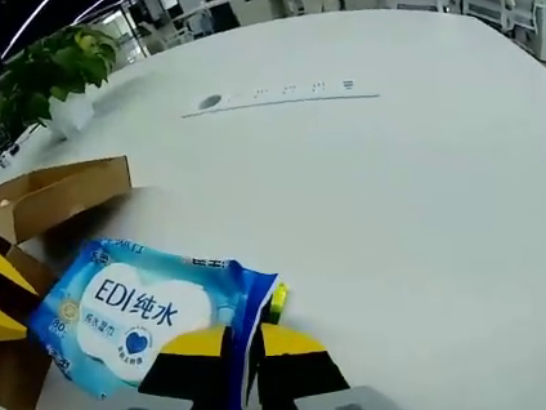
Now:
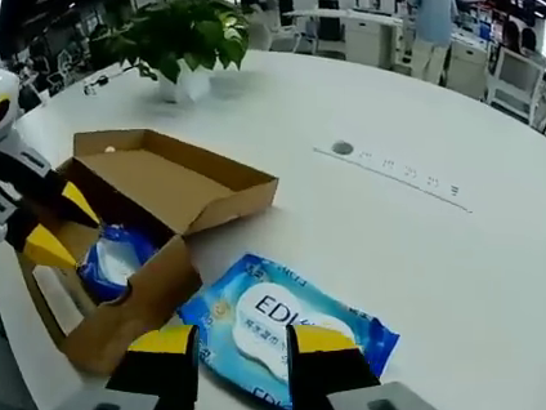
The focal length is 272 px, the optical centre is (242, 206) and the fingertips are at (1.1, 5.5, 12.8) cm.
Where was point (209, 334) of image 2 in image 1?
[63, 342]
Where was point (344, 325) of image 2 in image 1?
[193, 285]
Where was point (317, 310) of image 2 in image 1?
[160, 277]
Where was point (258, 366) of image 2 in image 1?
[100, 367]
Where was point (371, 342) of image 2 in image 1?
[237, 294]
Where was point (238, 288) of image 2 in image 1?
[84, 281]
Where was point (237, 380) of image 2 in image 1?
[90, 389]
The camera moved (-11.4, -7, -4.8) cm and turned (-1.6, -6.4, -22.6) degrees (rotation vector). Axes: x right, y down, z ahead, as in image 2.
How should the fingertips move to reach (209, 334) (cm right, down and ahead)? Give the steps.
Same point in image 1: (63, 342)
Lens distortion: too large to triangulate
Estimated depth ~ 21.5 cm
Right of the camera ~ -2.8 cm
Down from the camera ~ 11.0 cm
Offset = (right, down, depth) - fingertips = (-2.8, 11.0, 21.5) - (1.1, 5.5, 12.8) = (-3.9, 5.5, 8.7) cm
Is that point where the fingertips would close? no
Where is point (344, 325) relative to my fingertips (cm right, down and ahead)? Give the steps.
Same point in image 1: (193, 285)
Lens distortion: too large to triangulate
Estimated depth ~ 20.5 cm
Right of the camera ~ 8.7 cm
Down from the camera ~ 10.1 cm
Offset = (right, down, depth) - fingertips = (8.7, 10.1, 20.5) - (1.1, 5.5, 12.8) = (7.6, 4.6, 7.7) cm
Is that point where the fingertips would close? no
